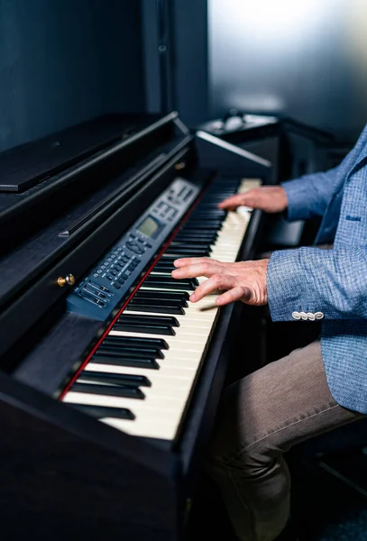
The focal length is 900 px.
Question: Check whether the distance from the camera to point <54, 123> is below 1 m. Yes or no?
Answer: No.

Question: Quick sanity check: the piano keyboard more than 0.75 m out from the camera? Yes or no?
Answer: Yes.

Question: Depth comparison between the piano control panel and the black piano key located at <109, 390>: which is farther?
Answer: My answer is the piano control panel.

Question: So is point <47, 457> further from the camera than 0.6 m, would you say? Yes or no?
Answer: Yes.

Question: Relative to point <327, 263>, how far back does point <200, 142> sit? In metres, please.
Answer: 0.97 m.

